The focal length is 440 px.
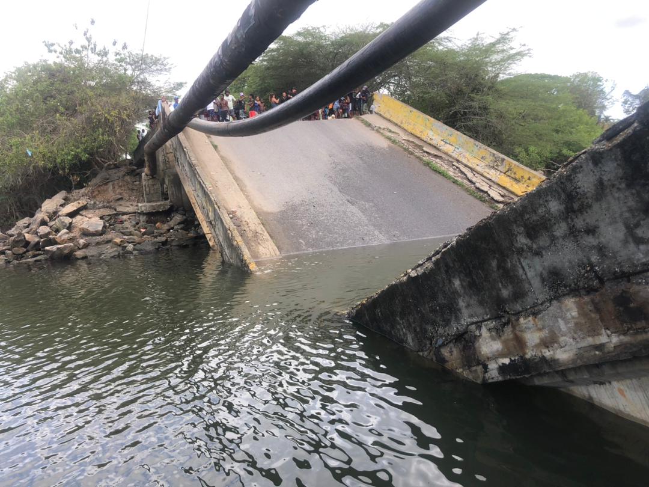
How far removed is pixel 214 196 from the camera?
33.8 ft

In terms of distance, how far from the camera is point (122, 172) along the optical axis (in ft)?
59.7

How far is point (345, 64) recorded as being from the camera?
9.70ft

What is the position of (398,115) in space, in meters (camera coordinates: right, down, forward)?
(2.95, -5.12, 17.66)

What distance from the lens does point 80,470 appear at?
9.14 ft

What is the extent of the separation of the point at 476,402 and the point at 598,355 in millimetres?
892

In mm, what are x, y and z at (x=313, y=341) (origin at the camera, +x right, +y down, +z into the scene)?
(-112, 1042, 4703)

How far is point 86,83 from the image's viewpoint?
19.0m

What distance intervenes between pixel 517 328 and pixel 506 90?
66.2 feet

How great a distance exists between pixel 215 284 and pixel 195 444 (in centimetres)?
502

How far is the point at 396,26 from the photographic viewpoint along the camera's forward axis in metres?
2.52

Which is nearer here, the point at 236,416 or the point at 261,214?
the point at 236,416

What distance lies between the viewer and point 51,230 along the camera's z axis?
45.6 ft

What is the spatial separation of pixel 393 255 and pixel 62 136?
1485 cm

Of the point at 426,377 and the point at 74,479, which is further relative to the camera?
the point at 426,377

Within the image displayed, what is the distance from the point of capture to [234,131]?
5.36 metres

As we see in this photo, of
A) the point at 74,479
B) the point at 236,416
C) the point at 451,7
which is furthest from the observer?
the point at 236,416

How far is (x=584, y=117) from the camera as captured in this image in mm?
22859

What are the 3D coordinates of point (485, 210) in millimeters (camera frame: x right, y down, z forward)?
(4484, -910, 12250)

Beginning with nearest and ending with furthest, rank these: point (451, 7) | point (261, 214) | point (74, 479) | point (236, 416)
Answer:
point (451, 7), point (74, 479), point (236, 416), point (261, 214)

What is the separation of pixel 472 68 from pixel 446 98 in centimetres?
168

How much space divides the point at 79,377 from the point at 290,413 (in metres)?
2.35

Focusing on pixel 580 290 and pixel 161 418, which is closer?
pixel 580 290
